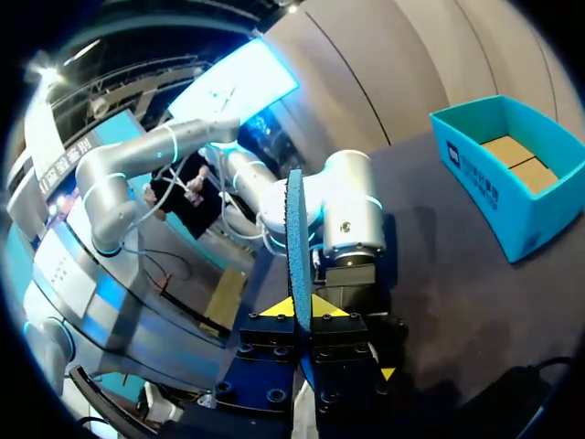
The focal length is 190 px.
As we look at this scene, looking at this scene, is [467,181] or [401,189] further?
[401,189]

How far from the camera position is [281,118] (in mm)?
1767

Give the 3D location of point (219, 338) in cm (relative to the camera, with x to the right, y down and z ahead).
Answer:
(-42.5, 56.5, 76.9)

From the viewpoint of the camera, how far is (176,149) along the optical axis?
365 millimetres

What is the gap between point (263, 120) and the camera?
5.938 feet

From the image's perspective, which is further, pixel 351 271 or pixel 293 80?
pixel 293 80

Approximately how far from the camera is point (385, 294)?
0.301m

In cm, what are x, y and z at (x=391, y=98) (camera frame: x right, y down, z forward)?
(70.6, -103.7, 121.0)

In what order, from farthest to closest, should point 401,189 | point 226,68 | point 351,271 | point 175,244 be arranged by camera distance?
point 175,244 > point 226,68 > point 401,189 > point 351,271

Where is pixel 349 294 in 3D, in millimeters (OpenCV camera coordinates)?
(46, 71, 187)

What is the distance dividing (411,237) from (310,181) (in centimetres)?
22.9

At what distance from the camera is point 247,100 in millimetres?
1333

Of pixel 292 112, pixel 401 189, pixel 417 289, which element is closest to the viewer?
pixel 417 289

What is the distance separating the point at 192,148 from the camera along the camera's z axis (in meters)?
0.418

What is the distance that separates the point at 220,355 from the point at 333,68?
2.024 metres

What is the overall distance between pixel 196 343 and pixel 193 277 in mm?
1700

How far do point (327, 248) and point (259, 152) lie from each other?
6.546ft

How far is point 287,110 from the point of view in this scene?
1.664m

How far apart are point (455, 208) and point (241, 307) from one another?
0.589 metres

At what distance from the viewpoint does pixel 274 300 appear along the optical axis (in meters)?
0.444

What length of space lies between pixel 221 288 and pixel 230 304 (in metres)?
0.403

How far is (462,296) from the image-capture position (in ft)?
0.683

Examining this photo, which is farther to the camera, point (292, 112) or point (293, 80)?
point (292, 112)
